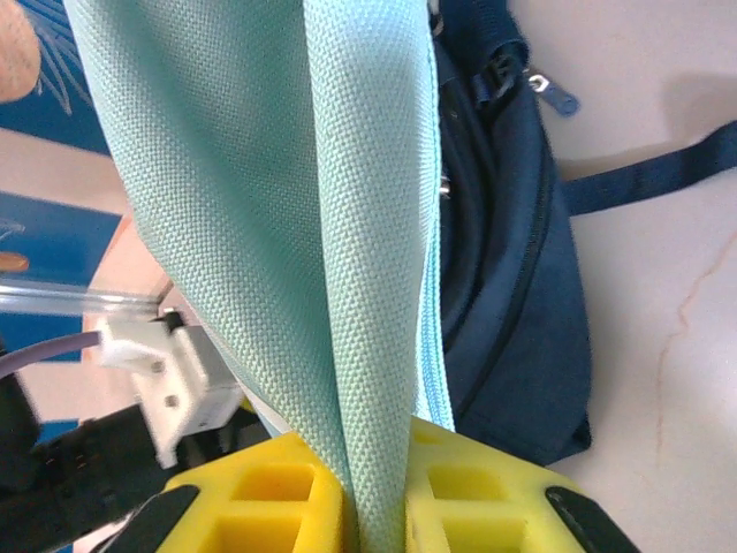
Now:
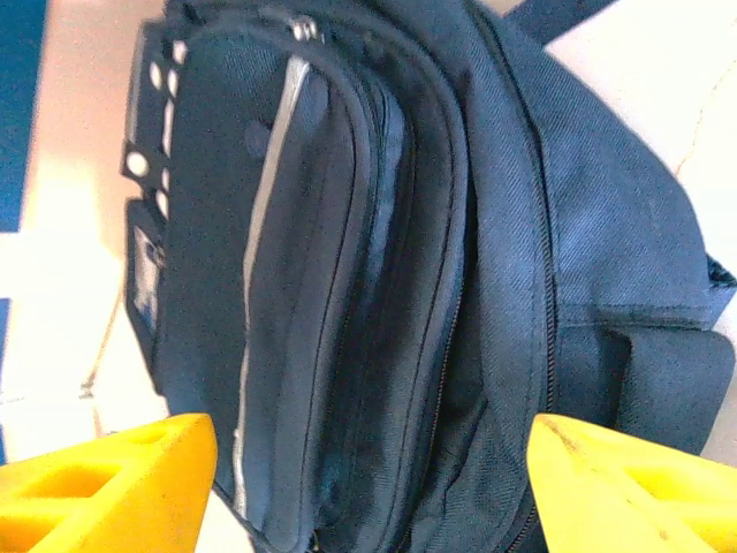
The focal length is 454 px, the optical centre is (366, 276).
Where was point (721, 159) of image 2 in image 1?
[731, 281]
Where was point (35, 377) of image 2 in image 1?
[117, 285]
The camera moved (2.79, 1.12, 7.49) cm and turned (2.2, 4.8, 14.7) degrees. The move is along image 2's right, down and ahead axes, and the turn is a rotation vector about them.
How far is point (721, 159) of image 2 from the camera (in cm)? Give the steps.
Same point in image 1: (731, 281)
Lens distortion: small
With the camera's turn undone = (731, 281) rotated by (-2.2, -4.8, -14.7) degrees = (664, 215)
Parallax in x = 664 - 721 = -57 px
Pixels from centre = 664 - 366 = 298 px
Depth = (focal length · move right - pixels from centre · move ahead) / parallax = (454 · 2.79 - 298 · 7.49) / (-57) = (1266.66 - 2232.02) / (-57) = -965.36 / (-57) = 16.9 cm
